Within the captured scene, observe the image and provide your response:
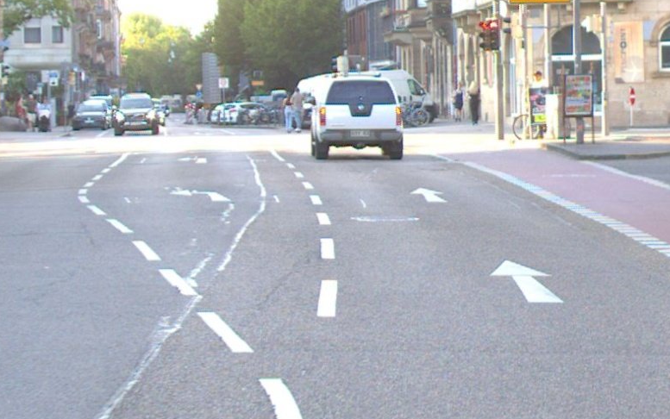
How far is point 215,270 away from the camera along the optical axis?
80.4 feet

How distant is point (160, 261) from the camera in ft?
85.1

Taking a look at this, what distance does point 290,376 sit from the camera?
15900 mm

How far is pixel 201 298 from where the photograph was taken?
2122 centimetres

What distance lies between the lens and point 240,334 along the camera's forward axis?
60.1ft
